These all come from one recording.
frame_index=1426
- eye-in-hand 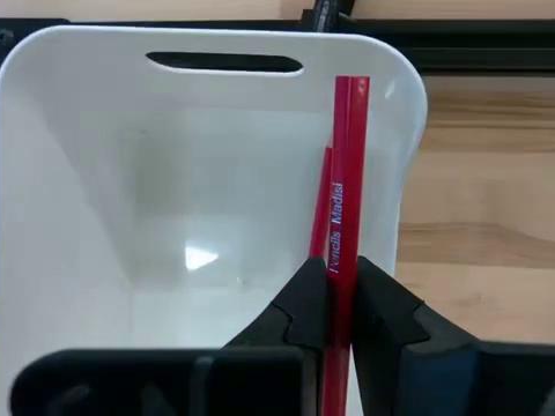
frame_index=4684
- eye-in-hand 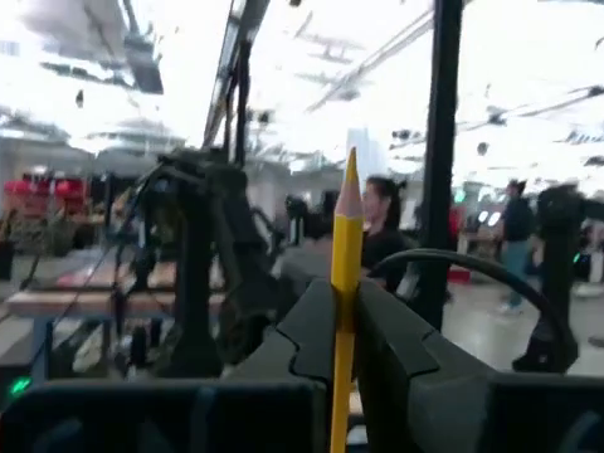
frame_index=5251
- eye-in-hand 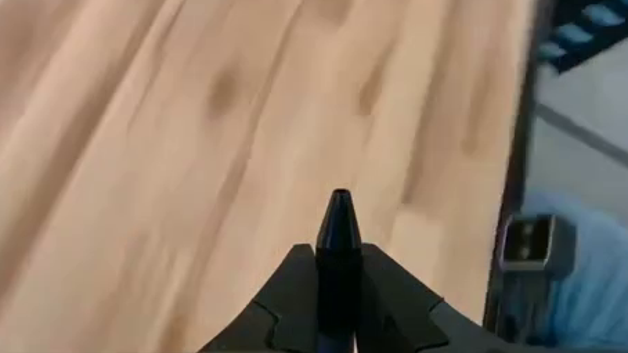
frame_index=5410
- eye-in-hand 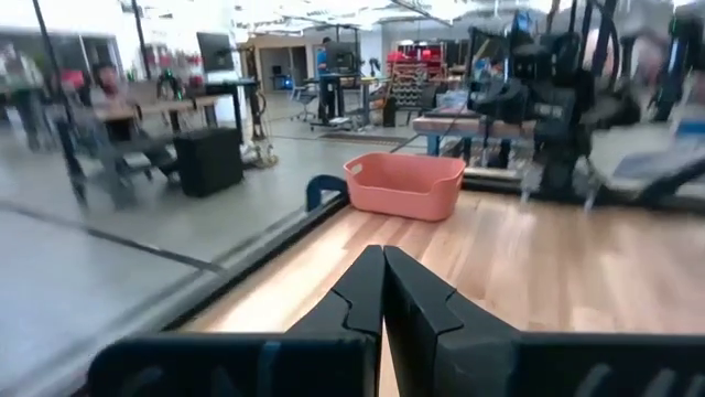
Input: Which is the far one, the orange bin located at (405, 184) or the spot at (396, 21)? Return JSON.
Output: {"value": "spot at (396, 21)"}
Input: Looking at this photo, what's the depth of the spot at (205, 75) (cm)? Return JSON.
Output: {"value_cm": 394.5}
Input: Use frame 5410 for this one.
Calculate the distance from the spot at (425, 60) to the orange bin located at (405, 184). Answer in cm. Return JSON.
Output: {"value_cm": 462.4}
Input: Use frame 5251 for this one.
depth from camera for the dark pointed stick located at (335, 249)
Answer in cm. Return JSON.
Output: {"value_cm": 9.5}
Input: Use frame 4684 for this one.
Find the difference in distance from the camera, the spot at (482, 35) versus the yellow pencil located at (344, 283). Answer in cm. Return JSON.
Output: {"value_cm": 360.2}
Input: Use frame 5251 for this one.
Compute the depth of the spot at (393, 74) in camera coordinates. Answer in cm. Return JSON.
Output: {"value_cm": 39.2}
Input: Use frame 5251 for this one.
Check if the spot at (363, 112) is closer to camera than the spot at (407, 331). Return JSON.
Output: {"value": false}
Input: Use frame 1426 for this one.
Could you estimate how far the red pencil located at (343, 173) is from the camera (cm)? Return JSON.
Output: {"value_cm": 7.9}
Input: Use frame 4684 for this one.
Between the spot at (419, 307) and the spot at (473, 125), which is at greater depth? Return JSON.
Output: {"value": "spot at (473, 125)"}
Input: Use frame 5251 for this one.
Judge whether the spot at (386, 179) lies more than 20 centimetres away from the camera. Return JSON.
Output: {"value": true}
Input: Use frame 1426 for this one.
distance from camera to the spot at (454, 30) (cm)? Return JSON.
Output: {"value_cm": 16.7}
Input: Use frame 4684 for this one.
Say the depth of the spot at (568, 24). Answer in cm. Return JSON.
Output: {"value_cm": 347.5}
